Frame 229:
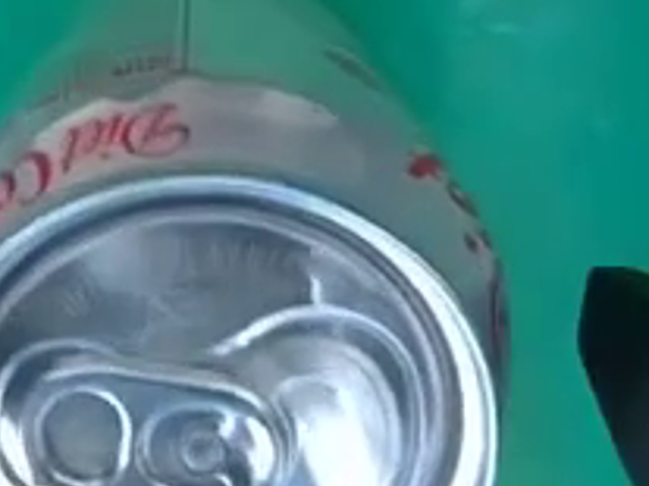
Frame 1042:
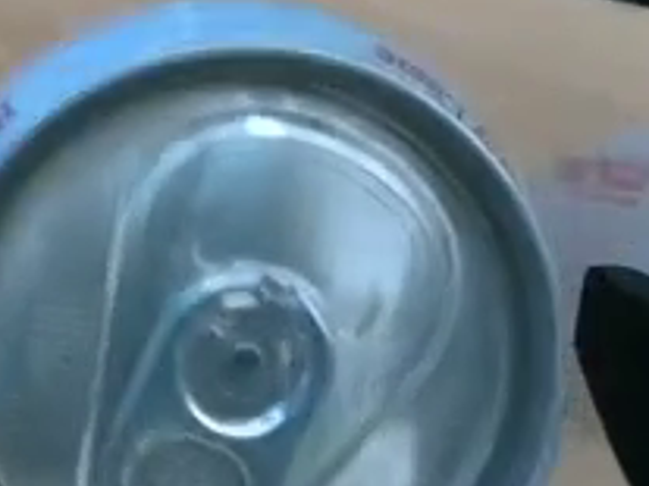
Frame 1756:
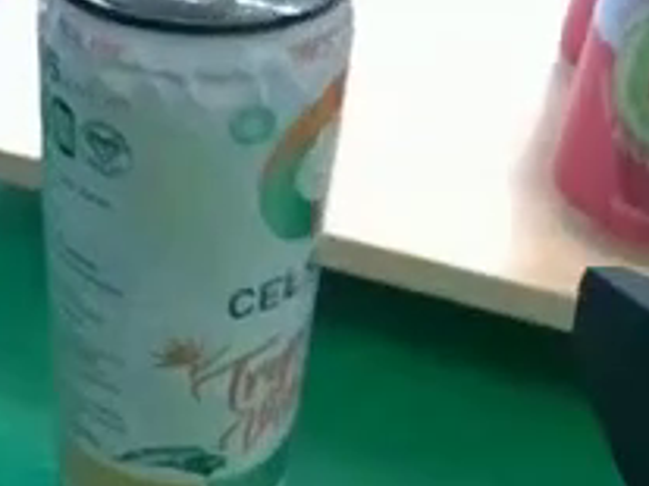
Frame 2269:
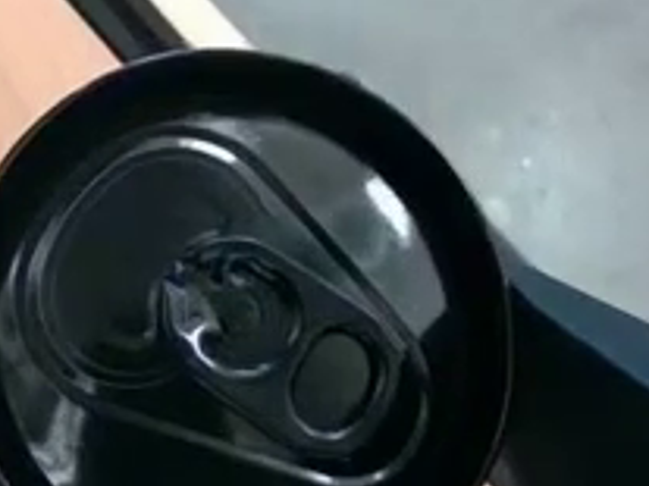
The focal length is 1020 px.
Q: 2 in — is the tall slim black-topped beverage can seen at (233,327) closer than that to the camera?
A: no
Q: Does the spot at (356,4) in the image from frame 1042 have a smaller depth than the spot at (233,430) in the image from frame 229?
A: no
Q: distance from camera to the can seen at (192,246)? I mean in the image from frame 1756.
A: around 7.0 in
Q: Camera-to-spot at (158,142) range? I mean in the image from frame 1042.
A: around 3.6 in
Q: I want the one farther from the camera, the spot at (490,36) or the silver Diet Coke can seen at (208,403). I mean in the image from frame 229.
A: the spot at (490,36)
